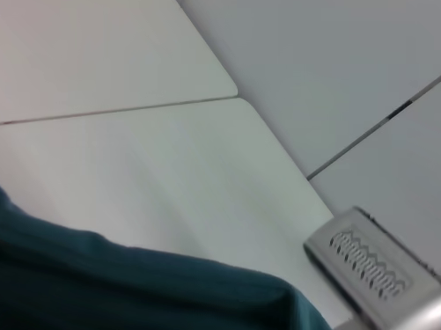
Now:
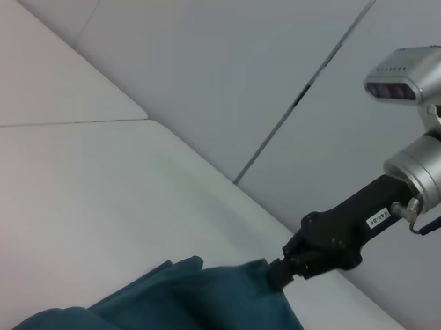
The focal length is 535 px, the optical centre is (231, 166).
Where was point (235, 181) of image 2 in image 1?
[309, 177]
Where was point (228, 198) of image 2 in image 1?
[297, 198]
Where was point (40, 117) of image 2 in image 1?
[132, 101]
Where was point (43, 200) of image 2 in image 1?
[116, 206]
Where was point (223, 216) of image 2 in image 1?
[286, 221]
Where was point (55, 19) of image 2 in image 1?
out of view
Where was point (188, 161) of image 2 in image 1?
[267, 151]
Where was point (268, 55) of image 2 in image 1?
[374, 60]
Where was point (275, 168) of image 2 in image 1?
[352, 175]
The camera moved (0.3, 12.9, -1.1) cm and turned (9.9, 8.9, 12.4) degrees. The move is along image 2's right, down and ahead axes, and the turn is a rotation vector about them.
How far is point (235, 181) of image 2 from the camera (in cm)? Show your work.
Same point in image 1: (309, 177)
Lens distortion: small
Corrected for the turn = (309, 177) rotated by (-9.9, -8.9, -12.4) degrees = (237, 261)
Parallax in y = 261 − 181 = 80 px
Pixels from centre = 261 − 166 = 95 px
Depth = (focal length × move down − pixels from centre × move ahead) / parallax = (535 × 12.9 − 95 × (-1.1)) / 80 = (6901.5 − (-104.5)) / 80 = 7006 / 80 = 87.6 cm
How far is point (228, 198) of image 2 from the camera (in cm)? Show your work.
Same point in image 1: (297, 198)
Lens distortion: small
Corrected for the turn = (297, 198) rotated by (-9.9, -8.9, -12.4) degrees = (230, 285)
Parallax in y = 285 − 198 = 87 px
Pixels from centre = 285 − 166 = 119 px
Depth = (focal length × move down − pixels from centre × move ahead) / parallax = (535 × 12.9 − 119 × (-1.1)) / 87 = (6901.5 − (-130.9)) / 87 = 7032.4 / 87 = 80.8 cm
